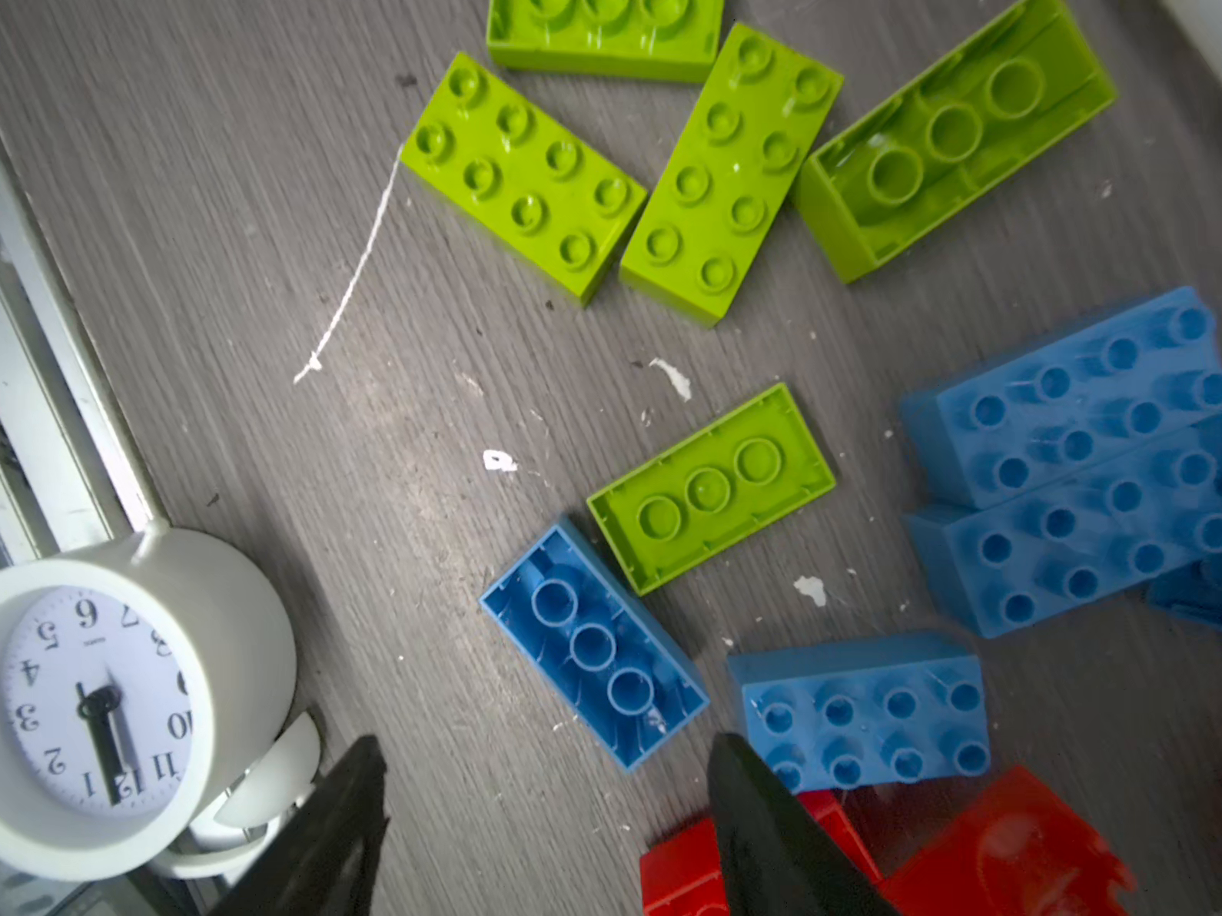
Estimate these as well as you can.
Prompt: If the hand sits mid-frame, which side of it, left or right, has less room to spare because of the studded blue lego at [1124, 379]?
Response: right

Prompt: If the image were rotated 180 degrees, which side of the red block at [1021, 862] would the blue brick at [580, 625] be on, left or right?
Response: right

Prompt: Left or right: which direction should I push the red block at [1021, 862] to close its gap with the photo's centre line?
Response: left

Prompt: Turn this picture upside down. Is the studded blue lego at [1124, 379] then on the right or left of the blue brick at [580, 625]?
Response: left

